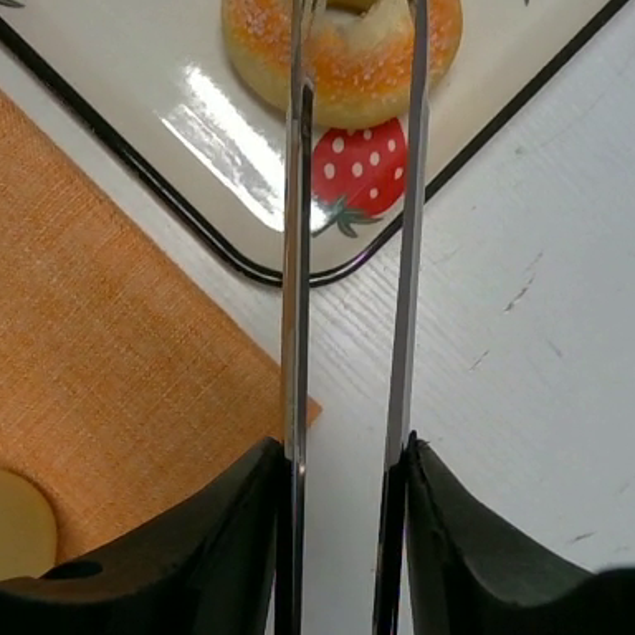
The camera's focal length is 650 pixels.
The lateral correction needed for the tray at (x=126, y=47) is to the left.
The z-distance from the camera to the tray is 11 inches.
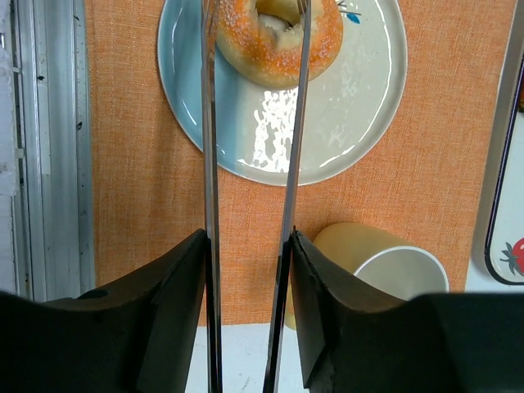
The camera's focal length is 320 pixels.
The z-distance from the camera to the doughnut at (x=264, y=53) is 9 inches.
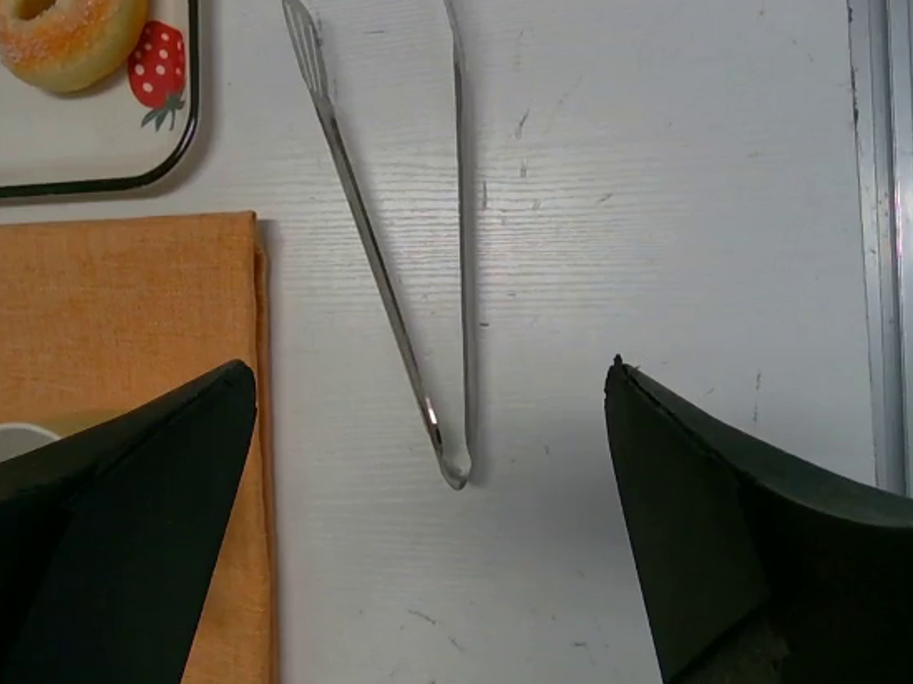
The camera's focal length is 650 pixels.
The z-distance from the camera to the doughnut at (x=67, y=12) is 14 inches.
